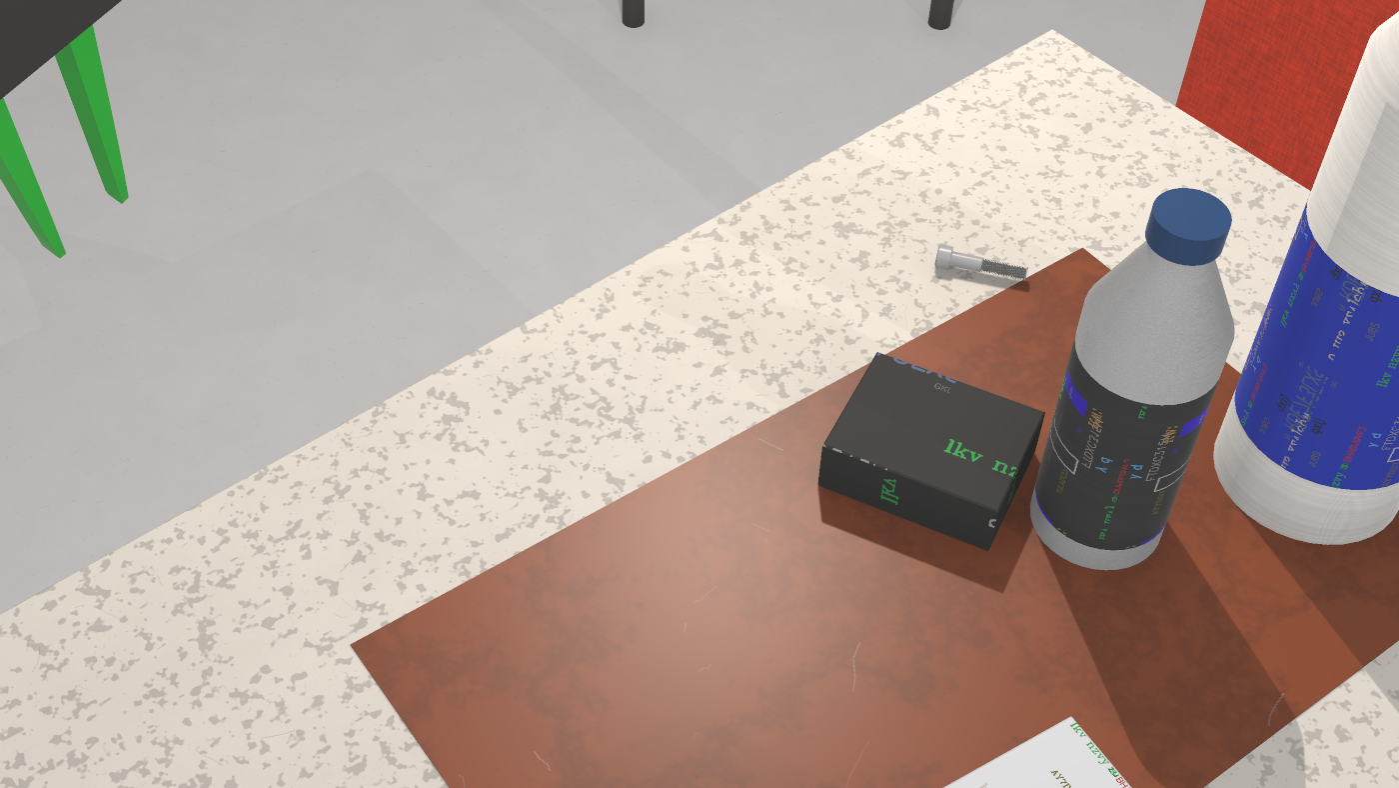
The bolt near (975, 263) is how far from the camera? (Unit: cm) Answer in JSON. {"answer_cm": 88.8}
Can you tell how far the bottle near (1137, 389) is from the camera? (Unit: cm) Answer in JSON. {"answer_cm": 68.1}
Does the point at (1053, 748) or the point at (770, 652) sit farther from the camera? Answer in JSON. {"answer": "point at (770, 652)"}
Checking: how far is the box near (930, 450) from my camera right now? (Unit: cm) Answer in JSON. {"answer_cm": 77.4}
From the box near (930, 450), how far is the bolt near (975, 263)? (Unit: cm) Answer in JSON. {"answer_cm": 15.3}
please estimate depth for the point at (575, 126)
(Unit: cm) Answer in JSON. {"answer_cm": 196.6}
